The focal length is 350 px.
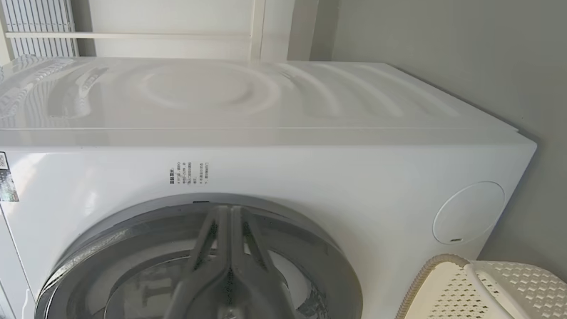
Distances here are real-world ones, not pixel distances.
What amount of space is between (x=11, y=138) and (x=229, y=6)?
1056 mm

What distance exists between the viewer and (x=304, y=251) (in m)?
0.438

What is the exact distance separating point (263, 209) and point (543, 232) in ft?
1.279

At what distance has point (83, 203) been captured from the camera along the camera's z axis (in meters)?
0.385

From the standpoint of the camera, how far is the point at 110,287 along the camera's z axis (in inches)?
16.61

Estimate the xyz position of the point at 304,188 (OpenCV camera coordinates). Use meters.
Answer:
(0.024, 0.037, 0.446)

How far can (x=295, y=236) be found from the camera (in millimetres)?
426

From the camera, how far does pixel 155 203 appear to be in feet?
1.325

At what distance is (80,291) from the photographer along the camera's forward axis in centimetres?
39.3

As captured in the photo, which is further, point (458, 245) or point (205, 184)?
point (458, 245)

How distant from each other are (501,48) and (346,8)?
0.611 metres

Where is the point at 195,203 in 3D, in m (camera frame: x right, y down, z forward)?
(-0.107, 0.053, 0.409)

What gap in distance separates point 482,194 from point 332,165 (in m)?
0.225

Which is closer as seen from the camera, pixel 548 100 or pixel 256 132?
pixel 256 132

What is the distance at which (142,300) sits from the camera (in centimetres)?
47.3

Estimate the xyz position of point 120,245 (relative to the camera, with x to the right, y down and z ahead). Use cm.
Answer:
(-18.8, 10.0, 37.2)

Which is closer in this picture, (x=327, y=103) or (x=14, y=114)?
(x=14, y=114)

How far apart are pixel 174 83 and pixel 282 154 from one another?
0.259 meters

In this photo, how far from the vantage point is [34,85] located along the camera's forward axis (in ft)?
1.692

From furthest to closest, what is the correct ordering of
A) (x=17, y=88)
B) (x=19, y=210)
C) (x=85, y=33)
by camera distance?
(x=85, y=33), (x=17, y=88), (x=19, y=210)

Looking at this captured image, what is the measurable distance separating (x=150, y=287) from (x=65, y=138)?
0.235 m

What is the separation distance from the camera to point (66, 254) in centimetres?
39.1

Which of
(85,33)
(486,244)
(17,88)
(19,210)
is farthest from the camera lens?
(85,33)
